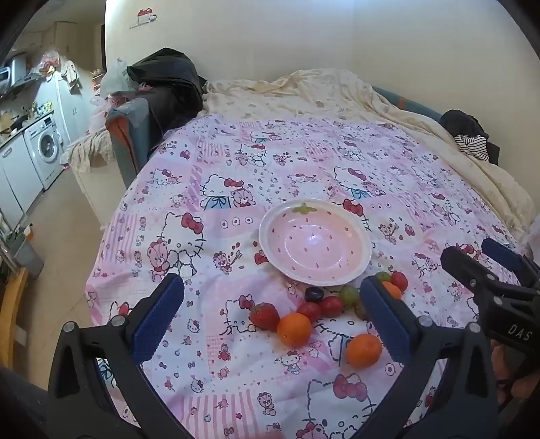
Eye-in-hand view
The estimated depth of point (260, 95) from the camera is 1.218m.
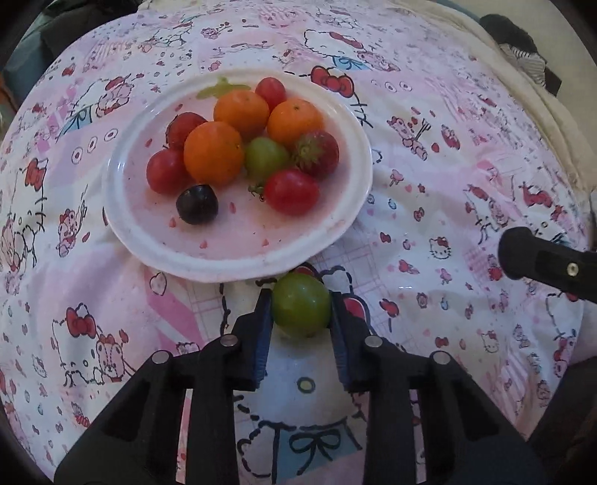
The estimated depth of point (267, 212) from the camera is 0.149m.
